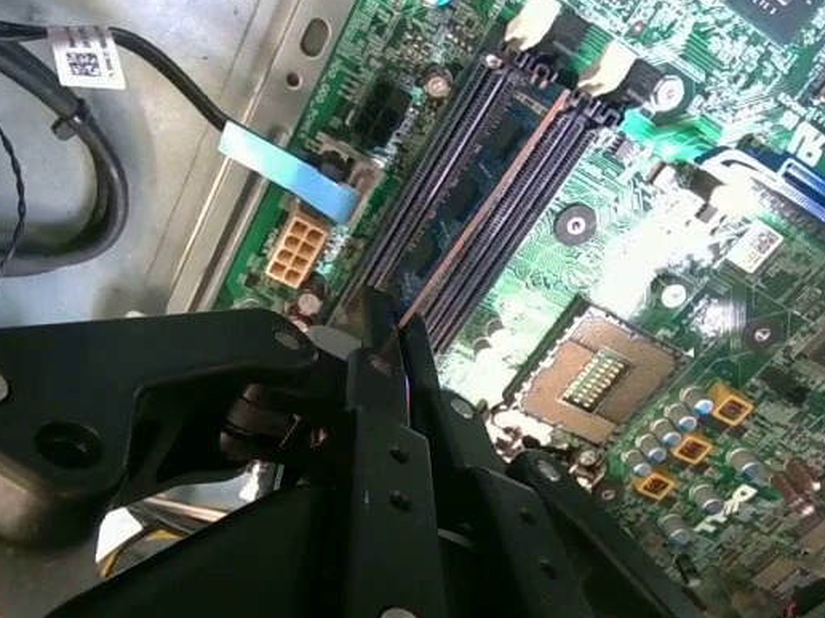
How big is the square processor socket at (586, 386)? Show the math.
Real span ≈ 4.0 cm
Edge pixels: (559, 427), (628, 326)
Span in the image = √((628 − 559)² + (427 − 326)²) = 122 px
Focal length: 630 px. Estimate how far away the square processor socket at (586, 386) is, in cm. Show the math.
Distance from the camera = focal length × real span / span in the image = 630 × 4.0 / 122 = 20.7 cm
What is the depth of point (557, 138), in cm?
15.8
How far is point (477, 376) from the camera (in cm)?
20.0
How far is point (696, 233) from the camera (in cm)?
17.9
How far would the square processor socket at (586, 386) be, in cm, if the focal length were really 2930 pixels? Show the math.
Distance from the camera = focal length × real span / span in the image = 2930 × 4.0 / 122 = 96.1 cm
